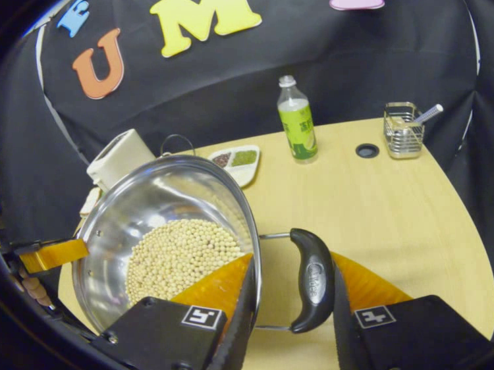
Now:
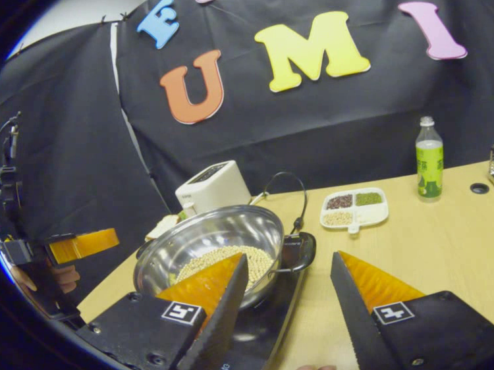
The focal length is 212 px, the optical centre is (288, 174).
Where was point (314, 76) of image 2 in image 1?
[203, 37]
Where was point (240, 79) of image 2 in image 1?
[137, 51]
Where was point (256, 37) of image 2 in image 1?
[151, 10]
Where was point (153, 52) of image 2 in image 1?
[67, 41]
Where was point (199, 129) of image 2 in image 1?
[108, 101]
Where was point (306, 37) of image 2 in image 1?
[198, 2]
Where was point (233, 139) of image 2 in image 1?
[137, 105]
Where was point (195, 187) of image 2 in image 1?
[100, 163]
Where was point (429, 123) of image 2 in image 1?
[289, 83]
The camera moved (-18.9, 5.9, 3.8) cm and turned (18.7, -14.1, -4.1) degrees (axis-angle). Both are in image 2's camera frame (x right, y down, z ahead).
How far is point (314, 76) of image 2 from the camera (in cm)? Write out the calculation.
In image 1: (203, 37)
Lens distortion: too large to triangulate
Estimated depth ≈ 65.4 cm
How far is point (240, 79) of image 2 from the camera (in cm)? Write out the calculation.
In image 1: (137, 51)
Lens distortion: too large to triangulate
Estimated depth ≈ 70.4 cm
